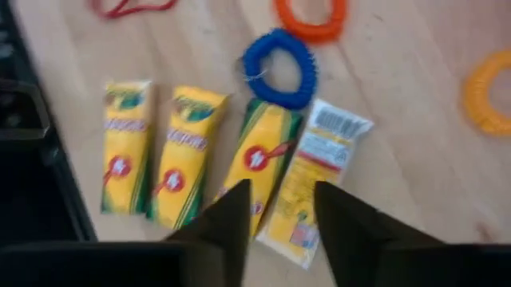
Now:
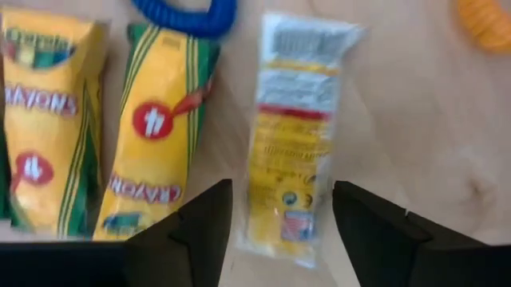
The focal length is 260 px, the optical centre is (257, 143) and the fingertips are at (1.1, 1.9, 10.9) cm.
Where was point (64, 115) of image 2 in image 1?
[198, 149]
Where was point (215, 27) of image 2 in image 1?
[299, 103]
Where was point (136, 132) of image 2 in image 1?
[245, 164]
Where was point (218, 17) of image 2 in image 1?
[301, 98]
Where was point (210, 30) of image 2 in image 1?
[295, 105]
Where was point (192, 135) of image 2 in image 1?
[277, 171]
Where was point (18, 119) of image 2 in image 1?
[171, 150]
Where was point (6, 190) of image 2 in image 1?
[147, 193]
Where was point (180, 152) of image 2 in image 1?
[269, 181]
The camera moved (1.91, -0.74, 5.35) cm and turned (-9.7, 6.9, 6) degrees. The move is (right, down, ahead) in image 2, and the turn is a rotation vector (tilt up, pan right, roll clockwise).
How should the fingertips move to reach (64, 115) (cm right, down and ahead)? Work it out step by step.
Match in image 1: (198, 149)
Lens distortion: small
Corrected for the turn = (198, 149) rotated by (9.7, -6.9, -6) degrees = (162, 112)
Disparity in x = 162 − 64 = 98 px
Pixels from centre = 162 − 257 = -95 px
Depth = (focal length × move right − pixels from centre × move ahead) / disparity = (260 × 1.91 − (-95) × 5.35) / 98 = (496.6 − (-508.25)) / 98 = 1004.85 / 98 = 10.3 cm
Right of the camera = (x − centre x) × depth / focal length = (64 − 257) × 10.3 / 260 = -7.6 cm
Down from the camera = (y − centre y) × depth / focal length = (115 − 143) × 10.3 / 260 = -1.1 cm
Offset = (right, down, depth) − fingertips = (-7.6, -1.1, 10.3) − (1.1, 1.9, 10.9) = (-8.7, -3.0, -0.6) cm
Between the fingers? no
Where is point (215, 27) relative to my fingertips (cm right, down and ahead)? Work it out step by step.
Match in image 1: (299, 103)
Lens distortion: small
Corrected for the turn = (299, 103) rotated by (9.7, -6.9, -6) degrees = (262, 54)
Disparity in x = 262 − 215 = 47 px
Pixels from centre = 262 − 257 = 5 px
Depth = (focal length × move right − pixels from centre × move ahead) / disparity = (260 × 1.91 − 5 × 5.35) / 47 = (496.6 − 26.75) / 47 = 469.85 / 47 = 10.0 cm
Right of the camera = (x − centre x) × depth / focal length = (215 − 257) × 10.0 / 260 = -1.6 cm
Down from the camera = (y − centre y) × depth / focal length = (27 − 143) × 10.0 / 260 = -4.5 cm
Offset = (right, down, depth) − fingertips = (-1.6, -4.5, 10.0) − (1.1, 1.9, 10.9) = (-2.7, -6.4, -0.9) cm
Between the fingers? no
